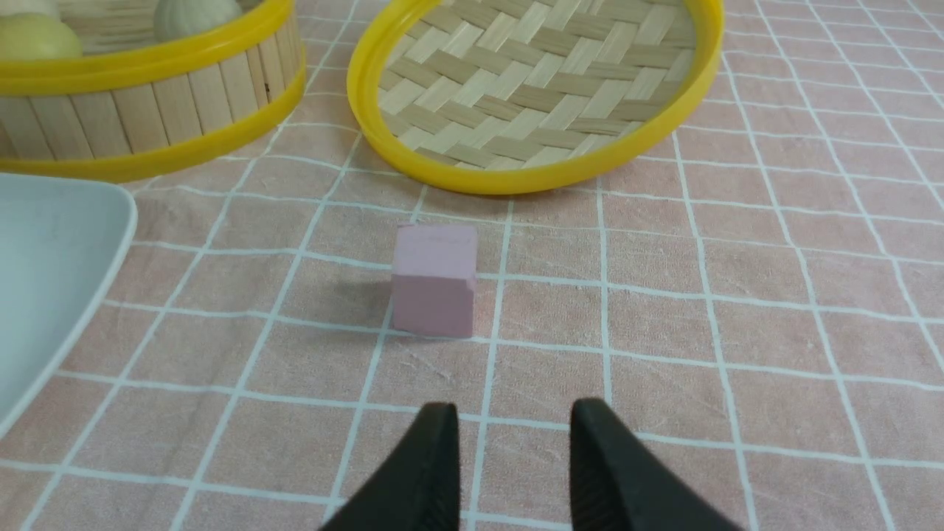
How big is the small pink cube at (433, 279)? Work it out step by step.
True size ≈ 4.7 cm
Edge pixels: (432, 336), (435, 225)
Size in pixels = √((435 - 432)² + (336 - 225)²) = 111 px
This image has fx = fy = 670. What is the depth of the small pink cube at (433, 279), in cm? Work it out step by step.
Depth = focal length × true size / size in pixels = 670 × 4.7 / 111 = 28.4 cm
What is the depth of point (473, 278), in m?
0.266
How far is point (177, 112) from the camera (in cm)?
35.2
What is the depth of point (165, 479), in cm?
23.3
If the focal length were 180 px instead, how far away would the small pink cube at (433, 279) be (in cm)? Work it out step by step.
Depth = focal length × true size / size in pixels = 180 × 4.7 / 111 = 7.6 cm
